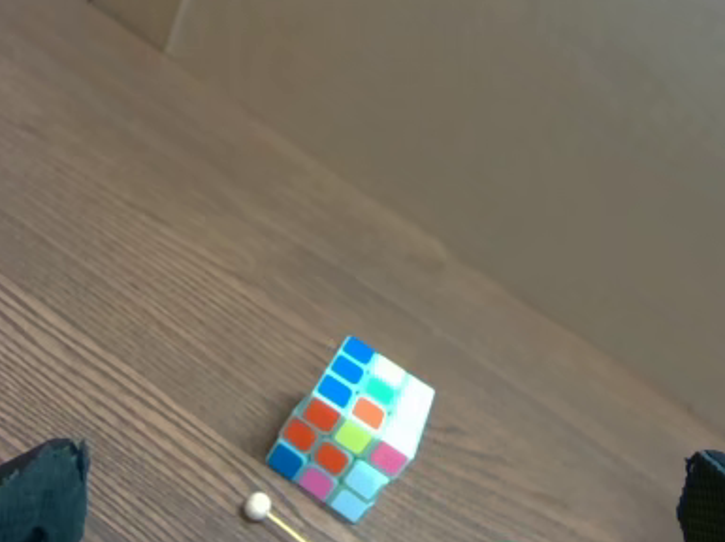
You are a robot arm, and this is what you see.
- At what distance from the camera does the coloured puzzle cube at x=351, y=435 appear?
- 28.4 cm
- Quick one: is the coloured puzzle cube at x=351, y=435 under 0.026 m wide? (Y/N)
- N
